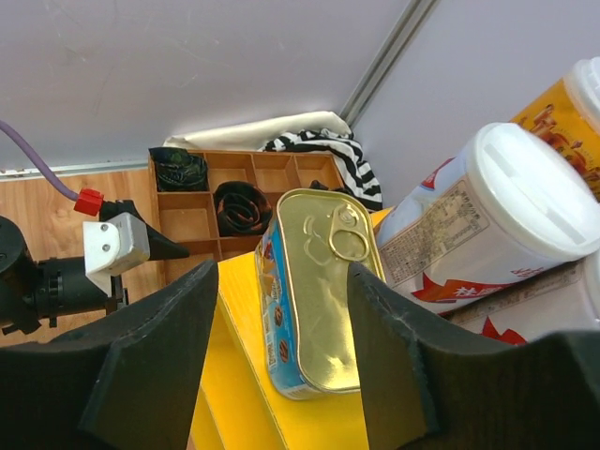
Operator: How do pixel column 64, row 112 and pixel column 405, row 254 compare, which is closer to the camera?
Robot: Pixel column 405, row 254.
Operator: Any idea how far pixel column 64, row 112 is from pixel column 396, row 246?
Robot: 55.8 centimetres.
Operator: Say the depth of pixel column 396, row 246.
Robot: 19.2 centimetres.
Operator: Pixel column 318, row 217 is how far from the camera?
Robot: 19.1 centimetres.
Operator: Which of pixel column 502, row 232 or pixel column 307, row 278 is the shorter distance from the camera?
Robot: Pixel column 502, row 232.
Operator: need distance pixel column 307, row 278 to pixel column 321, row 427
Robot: 8.0 centimetres.
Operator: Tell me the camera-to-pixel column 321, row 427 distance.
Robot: 18.5 centimetres.
